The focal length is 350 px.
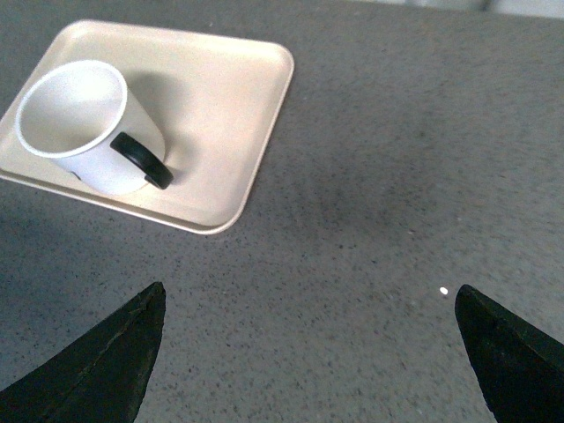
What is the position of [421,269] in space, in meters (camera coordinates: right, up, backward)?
(0.114, -0.044, -0.285)

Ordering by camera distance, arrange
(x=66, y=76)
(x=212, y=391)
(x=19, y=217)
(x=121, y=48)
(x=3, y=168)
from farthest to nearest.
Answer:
(x=121, y=48)
(x=3, y=168)
(x=19, y=217)
(x=66, y=76)
(x=212, y=391)

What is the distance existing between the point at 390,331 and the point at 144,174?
0.25m

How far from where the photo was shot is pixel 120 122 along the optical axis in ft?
0.88

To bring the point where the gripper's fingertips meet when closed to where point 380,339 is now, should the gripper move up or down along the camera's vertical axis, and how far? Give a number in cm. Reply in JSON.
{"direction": "down", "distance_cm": 7.3}

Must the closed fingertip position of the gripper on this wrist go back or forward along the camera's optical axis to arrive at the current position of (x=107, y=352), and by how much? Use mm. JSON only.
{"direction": "back", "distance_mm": 30}

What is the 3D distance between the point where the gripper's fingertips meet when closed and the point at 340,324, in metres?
0.19

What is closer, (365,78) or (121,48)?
(365,78)

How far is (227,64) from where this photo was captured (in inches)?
15.60

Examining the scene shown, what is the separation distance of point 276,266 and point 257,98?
18.4 cm

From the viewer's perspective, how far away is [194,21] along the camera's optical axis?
433mm

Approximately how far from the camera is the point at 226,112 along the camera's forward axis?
36.9 centimetres

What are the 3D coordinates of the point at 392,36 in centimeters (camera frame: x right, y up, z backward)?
(12.2, 19.8, -38.6)

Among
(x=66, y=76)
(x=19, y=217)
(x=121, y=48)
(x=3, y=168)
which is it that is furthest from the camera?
(x=121, y=48)

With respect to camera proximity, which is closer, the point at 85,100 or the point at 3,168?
the point at 85,100

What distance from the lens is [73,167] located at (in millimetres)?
282

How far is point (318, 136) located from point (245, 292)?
0.543ft

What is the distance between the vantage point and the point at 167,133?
1.203 feet

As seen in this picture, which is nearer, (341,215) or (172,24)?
(341,215)

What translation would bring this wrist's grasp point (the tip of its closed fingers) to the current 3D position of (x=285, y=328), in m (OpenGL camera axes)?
(-0.006, -0.068, -0.180)

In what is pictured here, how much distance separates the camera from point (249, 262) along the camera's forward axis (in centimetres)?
30.5

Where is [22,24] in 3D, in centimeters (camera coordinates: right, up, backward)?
(-35.4, 26.1, -47.4)

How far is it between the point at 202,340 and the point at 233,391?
4.7 cm

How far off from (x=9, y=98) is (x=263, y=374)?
0.44m

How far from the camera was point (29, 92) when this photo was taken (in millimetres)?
286

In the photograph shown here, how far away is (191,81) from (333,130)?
0.17 metres

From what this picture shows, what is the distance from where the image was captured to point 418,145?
0.33 metres
